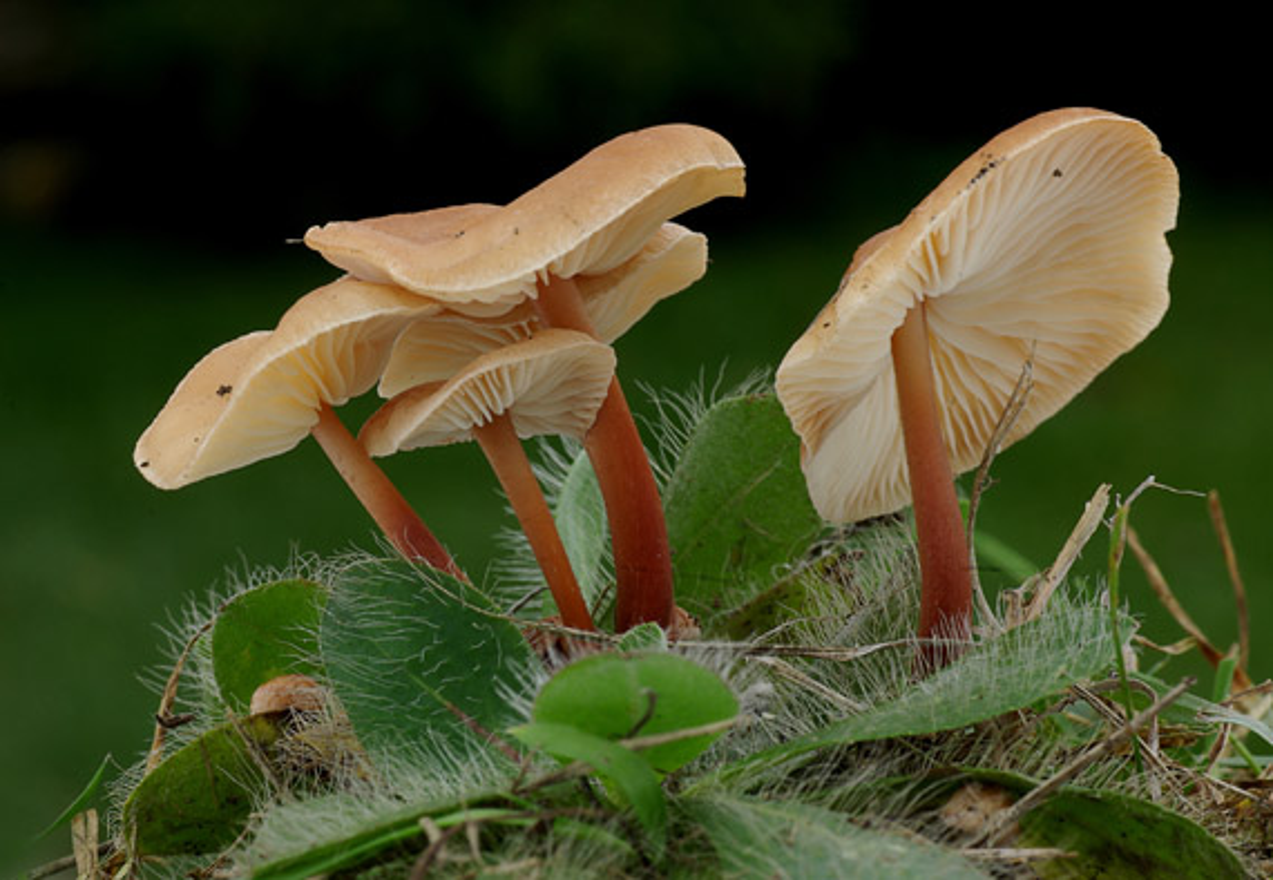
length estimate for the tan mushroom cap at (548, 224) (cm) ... 3.4
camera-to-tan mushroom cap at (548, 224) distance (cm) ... 18.7
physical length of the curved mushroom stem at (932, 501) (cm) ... 3.1
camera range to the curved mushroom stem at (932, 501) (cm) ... 20.5
